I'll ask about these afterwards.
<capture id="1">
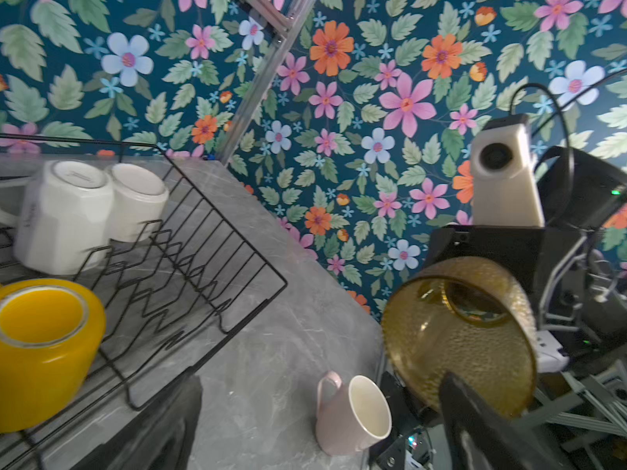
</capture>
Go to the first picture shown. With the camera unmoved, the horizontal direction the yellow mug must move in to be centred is right.
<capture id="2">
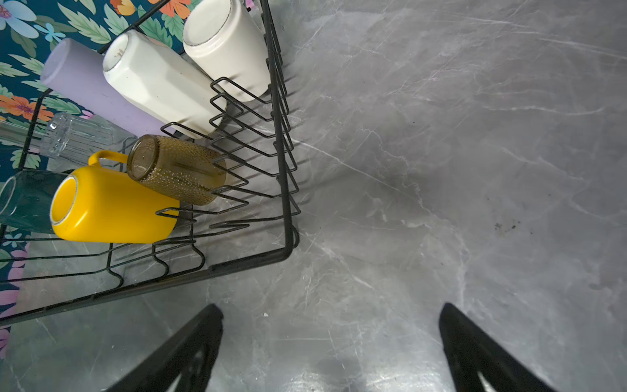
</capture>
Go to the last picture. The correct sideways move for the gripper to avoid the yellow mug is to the right.
